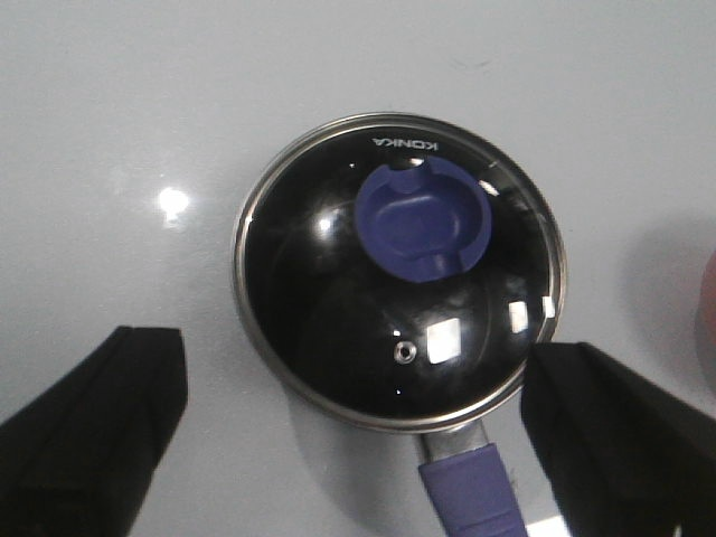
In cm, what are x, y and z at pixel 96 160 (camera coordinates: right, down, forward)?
(-18.2, -5.8, 38.3)

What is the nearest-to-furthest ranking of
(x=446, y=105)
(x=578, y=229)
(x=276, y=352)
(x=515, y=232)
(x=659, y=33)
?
(x=276, y=352) → (x=515, y=232) → (x=578, y=229) → (x=446, y=105) → (x=659, y=33)

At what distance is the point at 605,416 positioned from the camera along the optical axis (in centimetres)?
8.6

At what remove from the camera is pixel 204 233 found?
1.216ft

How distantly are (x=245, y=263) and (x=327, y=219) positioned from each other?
1.81 inches

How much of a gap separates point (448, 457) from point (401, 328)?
6.3 centimetres

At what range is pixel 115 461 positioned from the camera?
0.077 meters

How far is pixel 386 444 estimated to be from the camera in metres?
0.330

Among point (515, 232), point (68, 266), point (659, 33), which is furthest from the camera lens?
point (659, 33)

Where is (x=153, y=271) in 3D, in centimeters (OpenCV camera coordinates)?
(-13.3, 1.8, 35.7)

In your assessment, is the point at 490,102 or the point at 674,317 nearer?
the point at 674,317

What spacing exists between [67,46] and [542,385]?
44.2 cm

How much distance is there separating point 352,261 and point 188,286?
0.142 m

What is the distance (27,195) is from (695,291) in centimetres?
46.0

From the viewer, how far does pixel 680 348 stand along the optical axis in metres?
0.367

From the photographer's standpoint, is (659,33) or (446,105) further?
(659,33)

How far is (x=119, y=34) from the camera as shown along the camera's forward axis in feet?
1.398

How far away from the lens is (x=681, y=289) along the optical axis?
385mm

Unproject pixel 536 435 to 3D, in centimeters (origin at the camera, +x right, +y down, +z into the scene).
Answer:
(3.2, 3.5, 10.0)

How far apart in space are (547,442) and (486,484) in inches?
6.77

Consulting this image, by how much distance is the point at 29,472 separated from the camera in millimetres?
71

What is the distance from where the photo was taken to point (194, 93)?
412 millimetres

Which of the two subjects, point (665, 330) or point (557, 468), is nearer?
point (557, 468)
